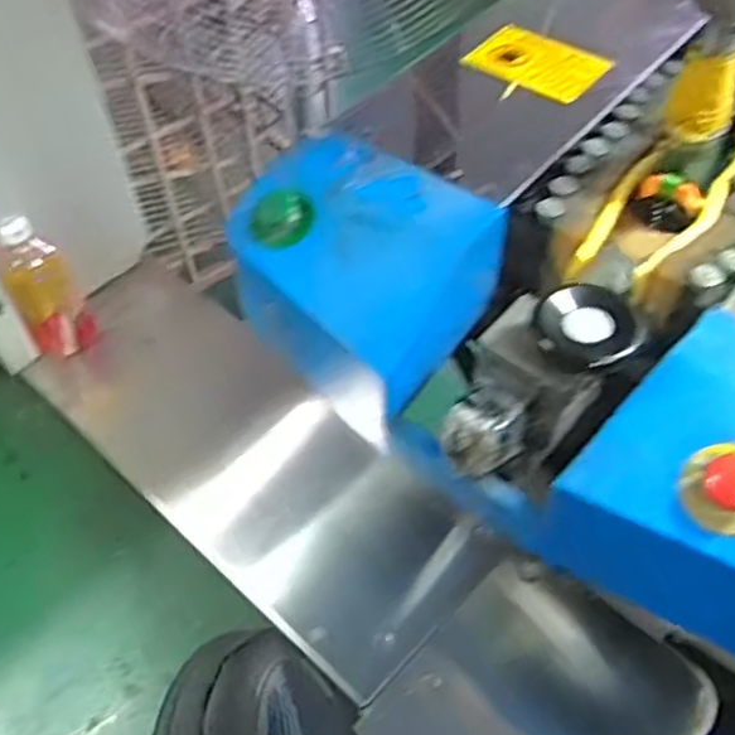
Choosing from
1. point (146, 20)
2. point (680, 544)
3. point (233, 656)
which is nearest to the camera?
point (233, 656)

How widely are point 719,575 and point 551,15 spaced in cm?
93.5

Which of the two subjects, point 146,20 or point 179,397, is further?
point 146,20

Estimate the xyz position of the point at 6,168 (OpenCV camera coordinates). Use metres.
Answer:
(-0.377, -0.207, 0.832)

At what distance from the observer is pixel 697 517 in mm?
487

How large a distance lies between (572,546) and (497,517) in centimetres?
6.1

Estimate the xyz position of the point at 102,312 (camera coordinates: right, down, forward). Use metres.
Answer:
(-0.335, -0.069, 0.994)

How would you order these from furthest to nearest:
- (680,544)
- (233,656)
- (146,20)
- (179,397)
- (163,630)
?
1. (146,20)
2. (179,397)
3. (163,630)
4. (680,544)
5. (233,656)

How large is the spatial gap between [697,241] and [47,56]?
0.647m

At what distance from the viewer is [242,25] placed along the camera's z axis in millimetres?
1358

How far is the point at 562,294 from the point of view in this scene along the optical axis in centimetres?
51.7

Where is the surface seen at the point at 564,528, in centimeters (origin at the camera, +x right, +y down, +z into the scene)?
(13.9, 11.5, 54.8)

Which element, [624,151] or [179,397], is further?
[179,397]

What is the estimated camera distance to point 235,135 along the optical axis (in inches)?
59.96

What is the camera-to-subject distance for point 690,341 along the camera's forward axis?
52.6cm

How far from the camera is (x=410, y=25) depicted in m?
1.219

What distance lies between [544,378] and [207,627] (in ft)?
1.431

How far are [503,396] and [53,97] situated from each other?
593 millimetres

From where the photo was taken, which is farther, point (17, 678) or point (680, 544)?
point (17, 678)

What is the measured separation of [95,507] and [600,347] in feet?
1.988

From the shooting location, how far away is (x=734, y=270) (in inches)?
23.25

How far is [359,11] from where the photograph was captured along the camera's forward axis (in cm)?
123.6

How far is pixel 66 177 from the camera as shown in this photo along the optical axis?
88.5 cm
